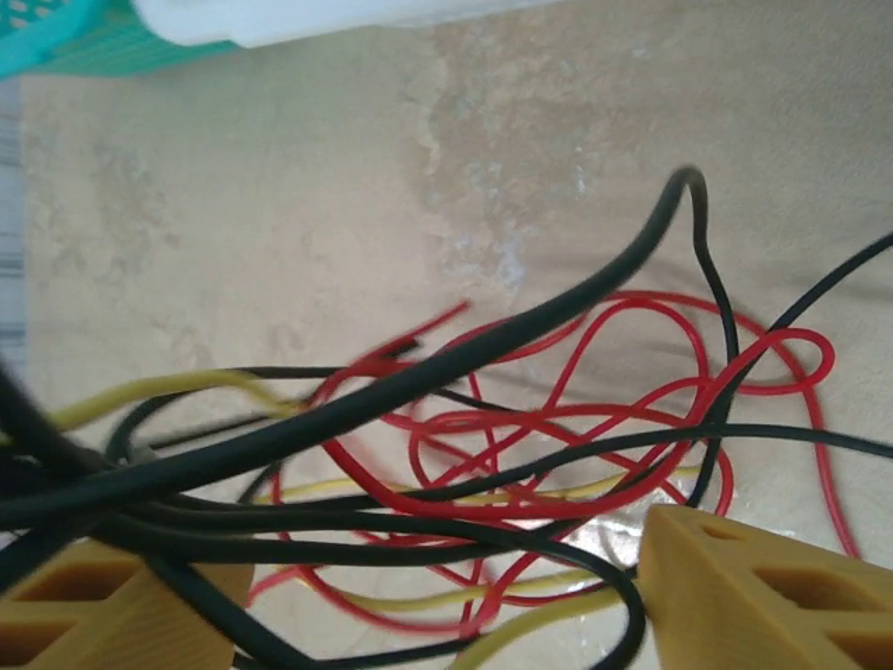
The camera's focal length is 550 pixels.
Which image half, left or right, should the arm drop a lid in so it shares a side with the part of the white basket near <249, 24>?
left
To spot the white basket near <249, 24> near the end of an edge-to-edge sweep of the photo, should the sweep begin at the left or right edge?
right
